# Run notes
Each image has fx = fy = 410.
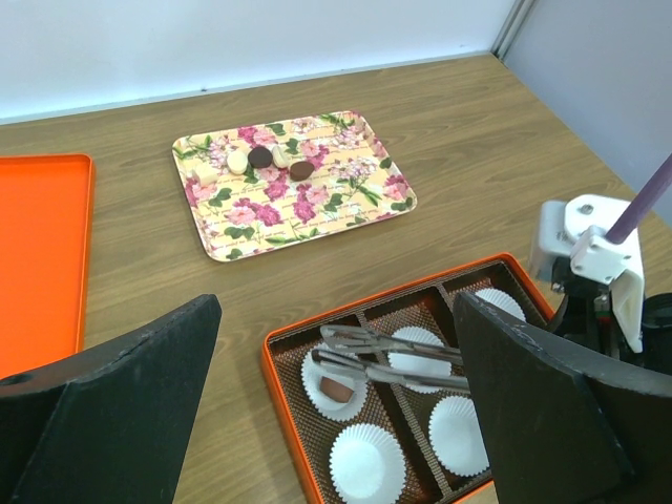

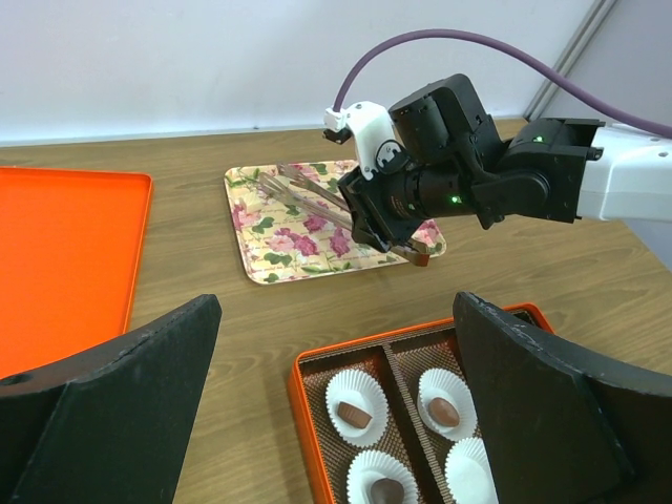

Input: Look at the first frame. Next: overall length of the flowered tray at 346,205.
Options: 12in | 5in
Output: 12in
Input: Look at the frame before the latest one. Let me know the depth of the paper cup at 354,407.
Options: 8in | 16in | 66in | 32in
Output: 16in
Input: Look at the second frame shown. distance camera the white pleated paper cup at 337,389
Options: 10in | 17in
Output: 17in
